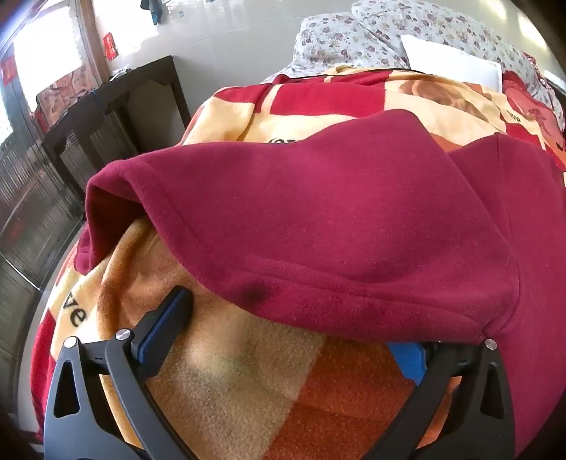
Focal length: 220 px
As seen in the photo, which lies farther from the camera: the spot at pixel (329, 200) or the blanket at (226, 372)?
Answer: The spot at pixel (329, 200).
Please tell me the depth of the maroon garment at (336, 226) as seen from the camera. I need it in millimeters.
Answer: 103 mm.
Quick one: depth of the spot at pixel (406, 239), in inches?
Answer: 3.4 in.
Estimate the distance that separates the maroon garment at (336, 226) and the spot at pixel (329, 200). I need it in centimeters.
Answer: 1.7 cm.
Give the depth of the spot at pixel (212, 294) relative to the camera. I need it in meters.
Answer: 0.104 m.
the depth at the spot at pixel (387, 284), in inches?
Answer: 3.2 in.
